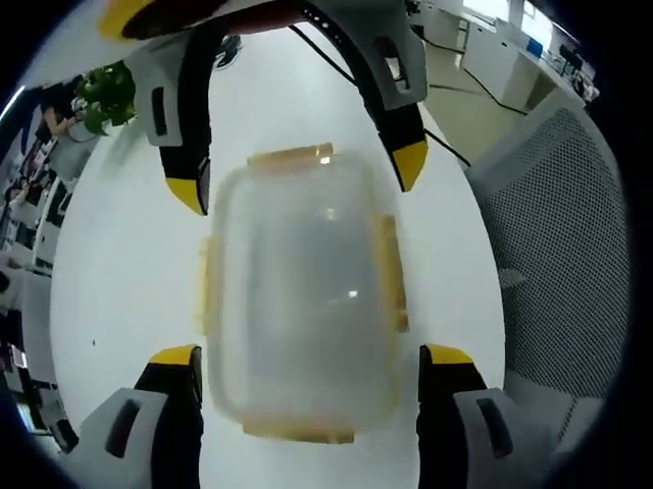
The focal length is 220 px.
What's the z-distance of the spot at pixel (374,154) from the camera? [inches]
The spot at pixel (374,154) sits about 8.6 in away.
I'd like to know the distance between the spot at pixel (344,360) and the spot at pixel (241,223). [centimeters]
Around 16.2 cm.
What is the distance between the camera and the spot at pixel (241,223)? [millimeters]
The camera is 211 mm from the spot at pixel (241,223).
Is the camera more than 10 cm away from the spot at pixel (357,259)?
Yep
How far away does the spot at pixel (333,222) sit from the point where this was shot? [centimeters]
Its depth is about 19.8 cm.
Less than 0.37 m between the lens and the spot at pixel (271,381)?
Yep
